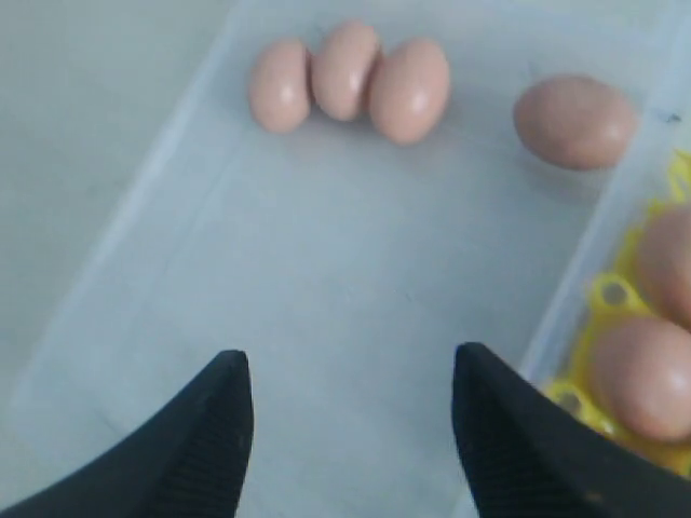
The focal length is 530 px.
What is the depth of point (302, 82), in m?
0.322
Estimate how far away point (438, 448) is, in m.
0.275
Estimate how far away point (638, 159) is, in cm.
26.6
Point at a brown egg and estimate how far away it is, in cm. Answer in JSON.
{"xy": [279, 83], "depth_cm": 32.0}
